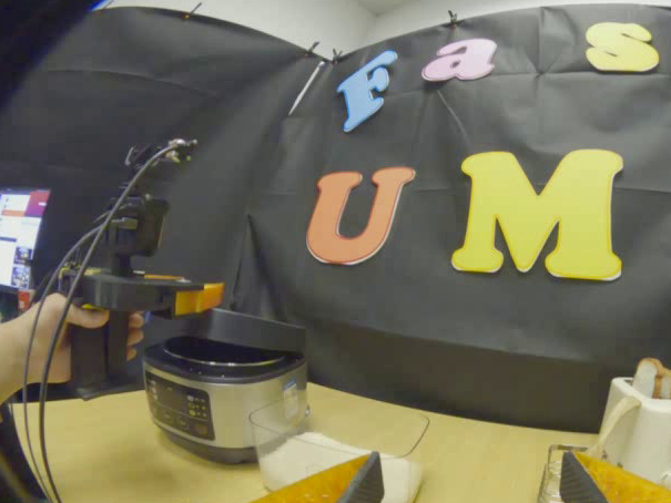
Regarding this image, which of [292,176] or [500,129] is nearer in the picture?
[500,129]

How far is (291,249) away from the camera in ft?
3.30

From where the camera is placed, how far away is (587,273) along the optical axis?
0.56 meters

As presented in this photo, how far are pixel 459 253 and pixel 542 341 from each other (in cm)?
27.4

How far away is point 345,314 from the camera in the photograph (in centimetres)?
86.0

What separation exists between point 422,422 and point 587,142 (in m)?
0.76

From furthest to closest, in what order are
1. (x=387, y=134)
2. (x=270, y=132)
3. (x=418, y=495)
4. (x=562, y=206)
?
(x=270, y=132)
(x=387, y=134)
(x=562, y=206)
(x=418, y=495)

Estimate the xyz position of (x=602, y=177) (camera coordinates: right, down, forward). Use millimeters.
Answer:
(505, -201, 580)

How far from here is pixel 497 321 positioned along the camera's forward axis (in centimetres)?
65.1

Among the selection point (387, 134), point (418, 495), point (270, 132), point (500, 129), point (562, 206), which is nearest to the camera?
point (418, 495)

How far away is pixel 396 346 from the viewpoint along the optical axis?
2.537ft

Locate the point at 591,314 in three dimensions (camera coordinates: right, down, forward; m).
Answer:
(0.457, 0.114, 0.532)

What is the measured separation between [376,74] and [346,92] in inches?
4.43

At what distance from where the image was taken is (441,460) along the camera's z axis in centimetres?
44.9

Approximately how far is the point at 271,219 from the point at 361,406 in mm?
642

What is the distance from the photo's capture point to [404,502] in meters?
0.30

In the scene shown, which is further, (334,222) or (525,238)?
(334,222)

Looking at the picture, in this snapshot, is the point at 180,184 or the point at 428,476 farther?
the point at 180,184

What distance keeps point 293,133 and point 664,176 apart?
41.43 inches

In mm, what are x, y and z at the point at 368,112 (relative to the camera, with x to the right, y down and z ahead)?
(63, -468, 1020)

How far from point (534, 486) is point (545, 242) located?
513 millimetres

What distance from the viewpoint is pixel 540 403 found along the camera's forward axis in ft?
1.83

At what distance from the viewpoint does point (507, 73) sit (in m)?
0.80
